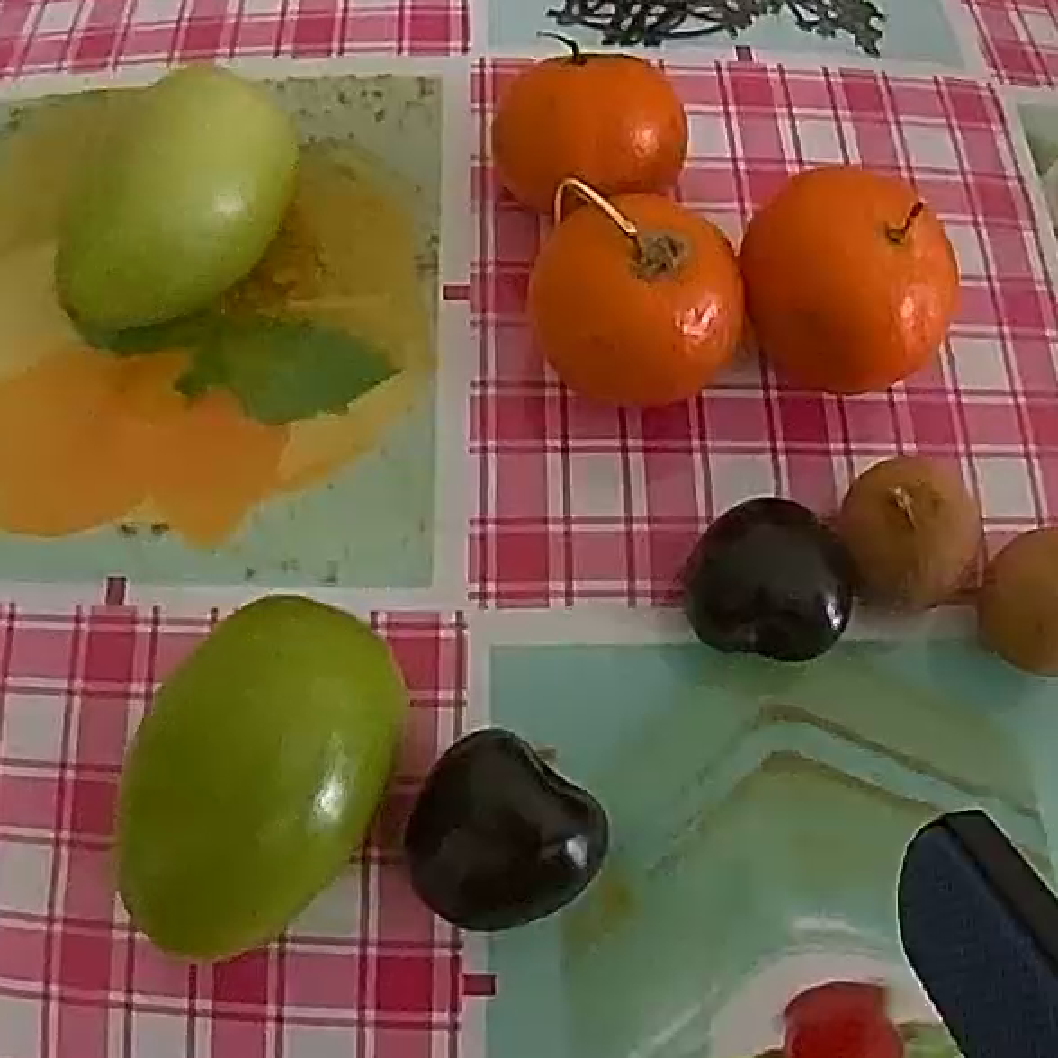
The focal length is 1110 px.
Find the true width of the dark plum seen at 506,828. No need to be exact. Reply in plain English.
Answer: Something like 27 millimetres.
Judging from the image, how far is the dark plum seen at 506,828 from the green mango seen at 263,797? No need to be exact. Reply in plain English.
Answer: That's roughly 34 millimetres.
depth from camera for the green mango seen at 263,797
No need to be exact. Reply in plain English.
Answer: Estimated at 141 millimetres.
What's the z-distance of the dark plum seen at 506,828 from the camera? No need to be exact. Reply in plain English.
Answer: Approximately 148 millimetres.
